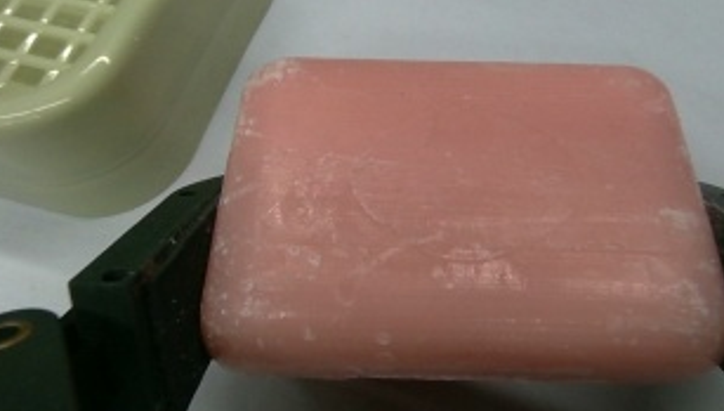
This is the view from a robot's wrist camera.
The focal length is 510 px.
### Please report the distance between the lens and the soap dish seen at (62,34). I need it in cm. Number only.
11.8

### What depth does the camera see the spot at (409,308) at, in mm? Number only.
62

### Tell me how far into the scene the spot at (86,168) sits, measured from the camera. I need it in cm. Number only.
10.3

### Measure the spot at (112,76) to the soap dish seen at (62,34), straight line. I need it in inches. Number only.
1.4

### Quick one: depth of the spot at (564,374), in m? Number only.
0.061

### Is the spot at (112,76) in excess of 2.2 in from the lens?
Yes

